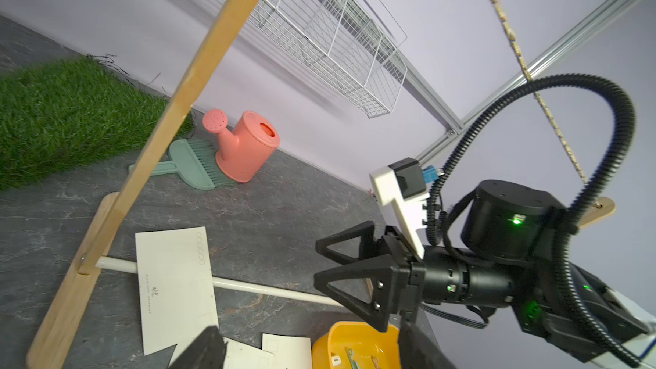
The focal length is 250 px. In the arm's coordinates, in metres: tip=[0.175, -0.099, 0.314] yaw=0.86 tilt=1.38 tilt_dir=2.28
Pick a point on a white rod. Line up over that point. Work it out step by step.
White rod: at (267, 291)
Going straight down, the gripper lands: below the picture
Offset right in the picture ≈ 0.142 m
Offset up in the picture ≈ 0.201 m
Picture right, in the arm's axes = (cos(yaw), sin(yaw)) = (cos(0.86), sin(0.86)) = (0.652, 0.758)
Picture up, in the arm's axes = (-sin(yaw), cos(yaw)) = (-0.758, 0.652)
Move = offset right × picture right + offset up × picture up = 0.142 × (0.652, 0.758) + 0.201 × (-0.758, 0.652) = (-0.060, 0.239) m
Target = tip + move = (0.175, -0.099) + (-0.060, 0.239) = (0.115, 0.140) m
Length of the move = √((-0.060)² + 0.239²) = 0.246 m
Lined up before the move (within 0.02 m)? 0.246 ≥ 0.02, so no
